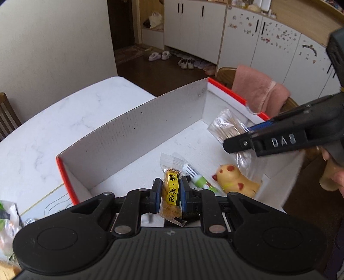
Operator: Distance between the smooth white marble-patterned tabletop located at (64, 116) and the spot at pixel (134, 66) please
(in mm)
Robot: 2018 mm
Operator: Which is nearer to us in this shot, the smooth white marble-patterned tabletop located at (64, 116) or the yellow snack packet located at (171, 194)?
Robot: The yellow snack packet
Operator: What is the distance between the camera and the toy located at (236, 180), in mm?
Robot: 215 mm
